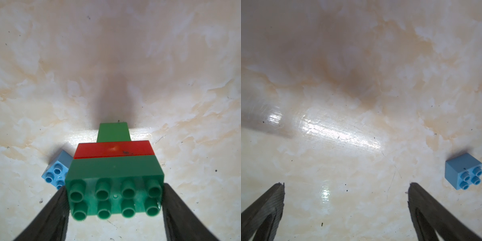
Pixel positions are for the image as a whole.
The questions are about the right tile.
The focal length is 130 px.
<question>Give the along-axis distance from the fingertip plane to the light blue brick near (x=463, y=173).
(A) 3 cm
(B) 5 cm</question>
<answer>B</answer>
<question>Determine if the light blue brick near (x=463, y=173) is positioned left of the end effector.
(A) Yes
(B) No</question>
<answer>B</answer>
